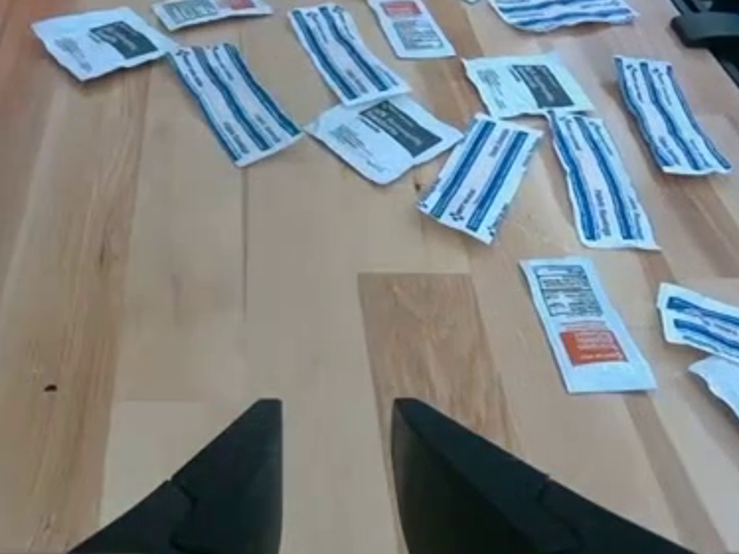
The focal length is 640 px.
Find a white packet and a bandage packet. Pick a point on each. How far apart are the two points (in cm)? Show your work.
White packet: at (597, 353), depth ≈ 23.6 cm
Bandage packet: at (469, 196), depth ≈ 27.9 cm
Gap across the image ≈ 7.5 cm
Depth gap = 27.9 - 23.6 = 4.3 cm
Total distance = √(gap across the image² + depth gap²) = √(7.5² + 4.3²) = 8.6 cm
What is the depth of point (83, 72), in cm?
30.8
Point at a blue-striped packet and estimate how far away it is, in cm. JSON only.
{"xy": [684, 153], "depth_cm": 31.0}
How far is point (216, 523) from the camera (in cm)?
6.4
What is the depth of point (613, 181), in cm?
29.3
